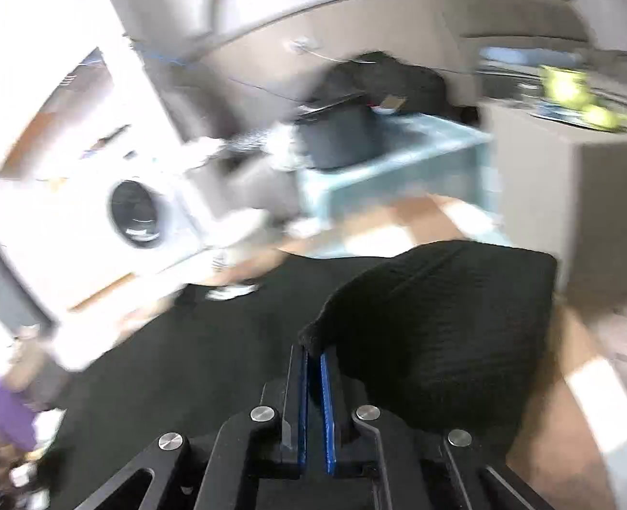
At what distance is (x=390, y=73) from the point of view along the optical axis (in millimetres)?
1340

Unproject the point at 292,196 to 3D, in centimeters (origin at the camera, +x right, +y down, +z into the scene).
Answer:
(-10.7, -30.5, 151.2)

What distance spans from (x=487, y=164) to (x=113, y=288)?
2513mm

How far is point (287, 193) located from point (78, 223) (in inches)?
65.26

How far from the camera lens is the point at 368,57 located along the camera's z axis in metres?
1.45

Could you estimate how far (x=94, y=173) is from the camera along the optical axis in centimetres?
155.8

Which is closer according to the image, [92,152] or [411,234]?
[411,234]

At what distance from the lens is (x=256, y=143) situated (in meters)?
1.54

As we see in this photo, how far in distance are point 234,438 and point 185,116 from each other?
1.93 metres

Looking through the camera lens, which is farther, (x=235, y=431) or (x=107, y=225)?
(x=107, y=225)

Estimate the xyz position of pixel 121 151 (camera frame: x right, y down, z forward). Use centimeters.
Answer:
(-121.3, -69.5, 150.8)

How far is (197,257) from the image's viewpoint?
67.45 inches

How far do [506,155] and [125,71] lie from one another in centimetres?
197.7

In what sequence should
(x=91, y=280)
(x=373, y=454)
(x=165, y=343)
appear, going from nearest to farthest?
(x=373, y=454) < (x=165, y=343) < (x=91, y=280)

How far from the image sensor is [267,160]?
1540mm

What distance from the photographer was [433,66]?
2002mm

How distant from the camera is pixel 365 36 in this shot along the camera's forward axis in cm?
186.4
